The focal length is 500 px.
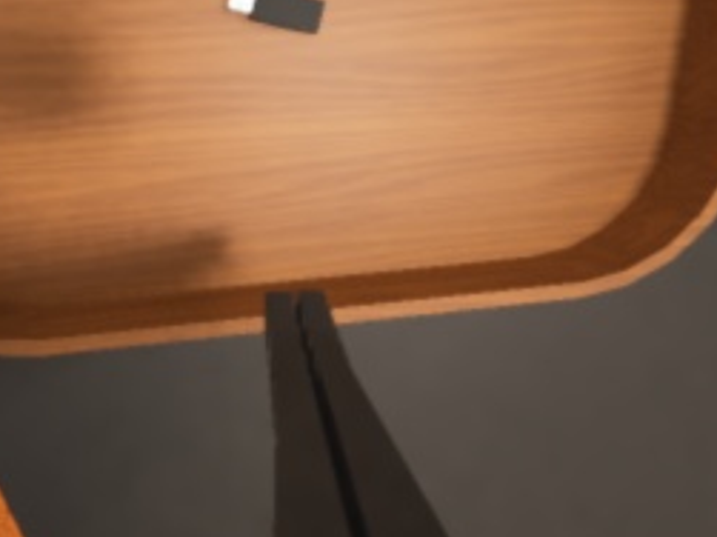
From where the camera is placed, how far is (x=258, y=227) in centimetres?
17.5

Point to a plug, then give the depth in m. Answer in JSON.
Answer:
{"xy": [278, 7], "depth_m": 0.144}

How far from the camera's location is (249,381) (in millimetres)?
202

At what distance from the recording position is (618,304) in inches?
9.49

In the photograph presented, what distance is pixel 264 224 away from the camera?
17.6 centimetres

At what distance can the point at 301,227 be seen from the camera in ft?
0.59

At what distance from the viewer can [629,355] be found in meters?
0.25
